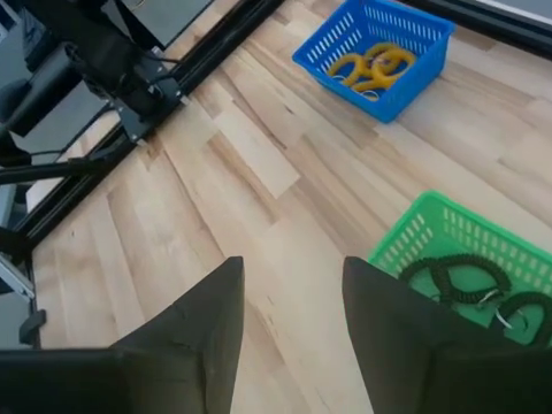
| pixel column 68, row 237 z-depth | 25 inches |
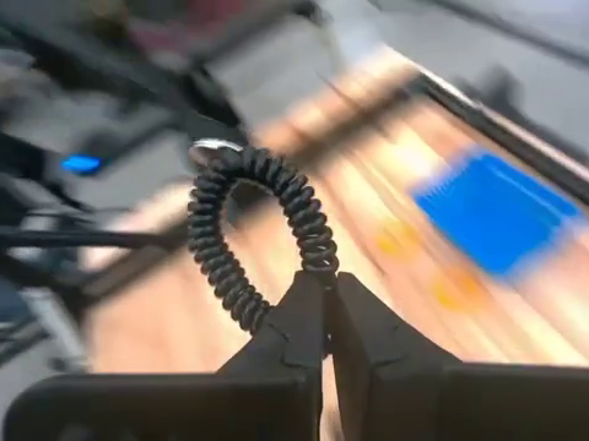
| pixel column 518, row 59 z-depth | 73 inches |
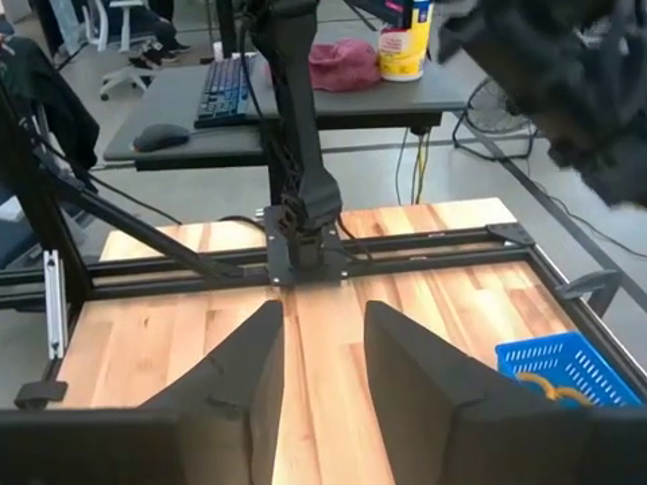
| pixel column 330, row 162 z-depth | 110 inches |
